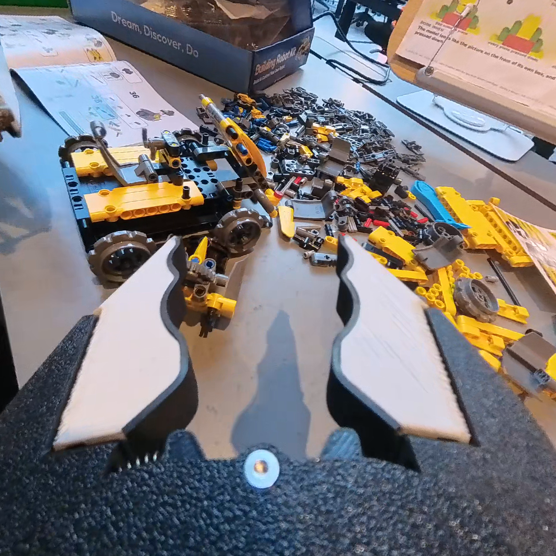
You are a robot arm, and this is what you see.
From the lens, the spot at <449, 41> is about 440 mm away.
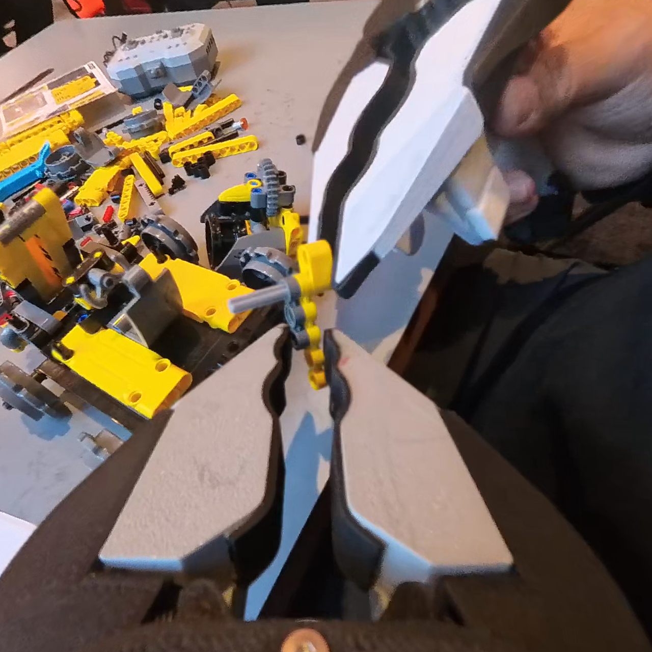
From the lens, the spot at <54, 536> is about 62 mm away.
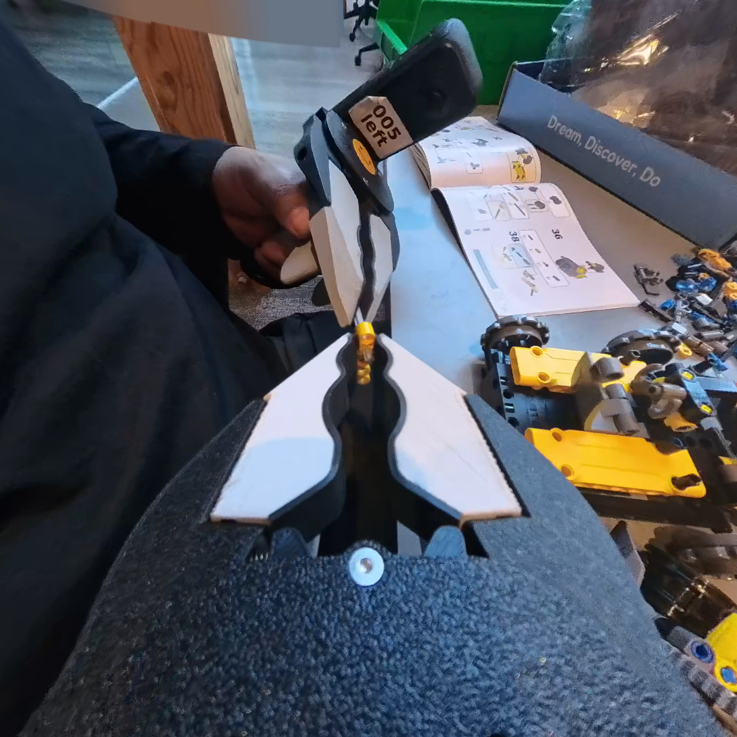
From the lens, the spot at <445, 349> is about 217 mm away.
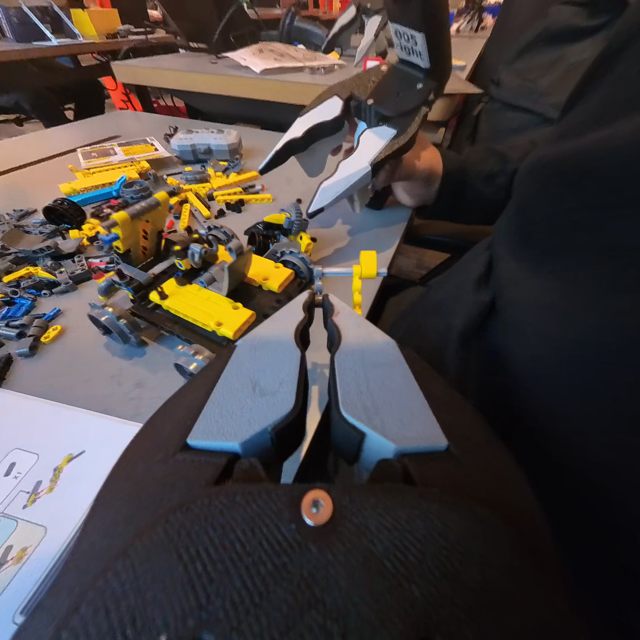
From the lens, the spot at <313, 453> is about 158 mm away.
